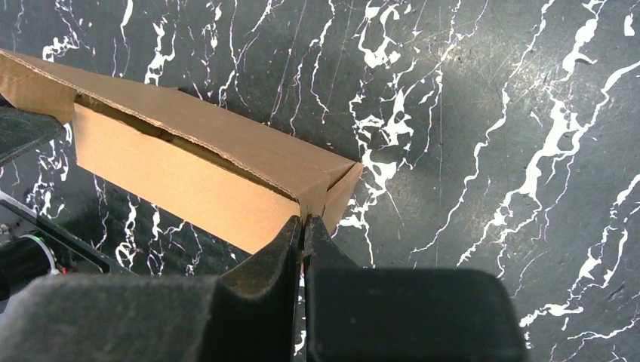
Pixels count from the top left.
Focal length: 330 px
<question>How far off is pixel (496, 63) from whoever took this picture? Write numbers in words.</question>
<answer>Twenty-one centimetres.</answer>
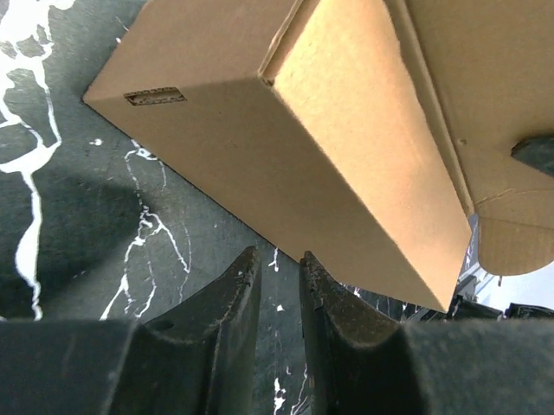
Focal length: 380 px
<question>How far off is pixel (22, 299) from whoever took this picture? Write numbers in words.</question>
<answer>Thirteen centimetres.</answer>
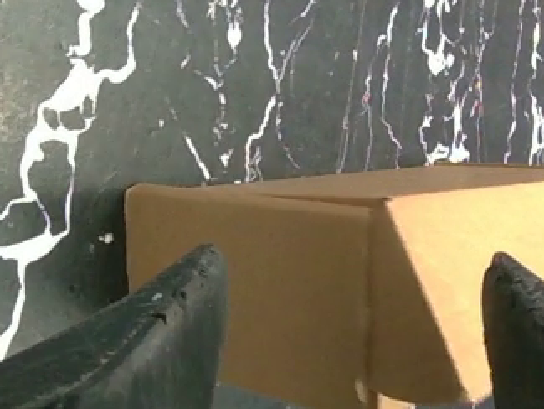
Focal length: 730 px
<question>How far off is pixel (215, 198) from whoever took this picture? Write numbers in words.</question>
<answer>Twenty centimetres.</answer>
